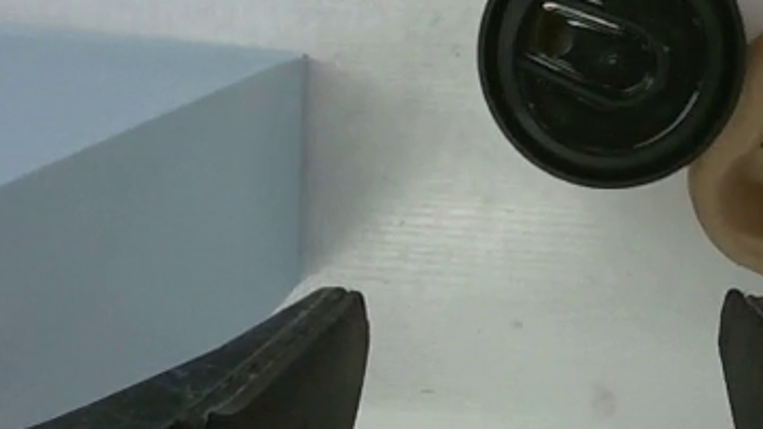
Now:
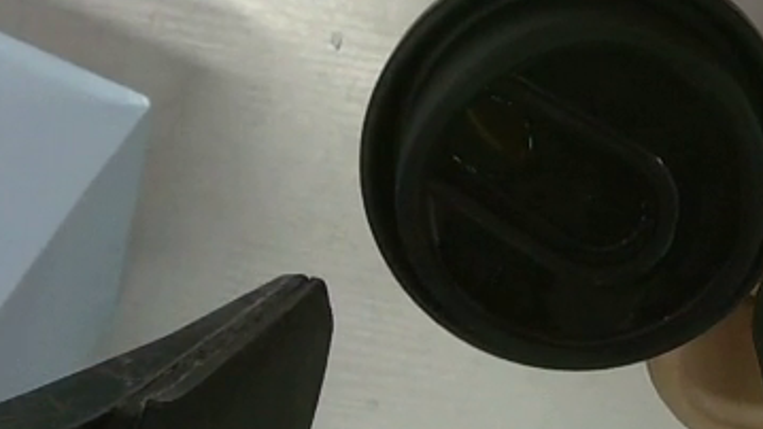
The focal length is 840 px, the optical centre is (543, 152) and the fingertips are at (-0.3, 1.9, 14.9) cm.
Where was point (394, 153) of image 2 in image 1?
[496, 54]
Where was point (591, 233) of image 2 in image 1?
[617, 81]
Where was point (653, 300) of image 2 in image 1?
[663, 116]
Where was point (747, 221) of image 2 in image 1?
[709, 54]
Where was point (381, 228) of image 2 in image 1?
[495, 102]
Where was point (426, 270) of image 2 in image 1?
[524, 117]
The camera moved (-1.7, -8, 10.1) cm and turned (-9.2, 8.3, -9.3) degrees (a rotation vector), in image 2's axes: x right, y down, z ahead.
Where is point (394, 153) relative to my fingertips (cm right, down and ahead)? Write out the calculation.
In image 1: (496, 54)
Lens distortion: small
With the camera's turn undone = (496, 54) rotated by (9.2, -8.3, 9.3) degrees = (397, -106)
Shift in y = -106 - 153 = -259 px
Pixels from centre = -106 - 152 = -258 px
Depth = (focal length × move down - pixels from centre × move ahead) / shift = (840 × (-8) - (-258) × 10.1) / (-259) = (-6720 - (-2605.8)) / (-259) = -4114.2 / (-259) = 15.9 cm
Right of the camera = (x - centre x) × depth / focal length = (394 - 543) × 15.9 / 840 = -2.8 cm
Down from the camera = (y - centre y) × depth / focal length = (153 - 152) × 15.9 / 840 = 0.0 cm
From the fingertips = (right, down, depth) - fingertips = (-2.8, 0.0, 15.9) - (-0.3, 1.9, 14.9) = (-2.5, -1.9, 1.0) cm
Between the fingers? no
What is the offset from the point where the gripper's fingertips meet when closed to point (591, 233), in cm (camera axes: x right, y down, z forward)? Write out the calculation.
In image 1: (617, 81)
Lens distortion: small
With the camera's turn undone = (617, 81) rotated by (9.2, -8.3, 9.3) degrees = (518, -54)
Shift in y = -54 - 233 = -287 px
Pixels from centre = -54 - 152 = -206 px
Depth = (focal length × move down - pixels from centre × move ahead) / shift = (840 × (-8) - (-206) × 10.1) / (-287) = (-6720 - (-2080.6)) / (-287) = -4639.4 / (-287) = 16.2 cm
Right of the camera = (x - centre x) × depth / focal length = (591 - 543) × 16.2 / 840 = 0.9 cm
Down from the camera = (y - centre y) × depth / focal length = (233 - 152) × 16.2 / 840 = 1.6 cm
From the fingertips = (right, down, depth) - fingertips = (0.9, 1.6, 16.2) - (-0.3, 1.9, 14.9) = (1.2, -0.3, 1.3) cm
Between the fingers? maybe
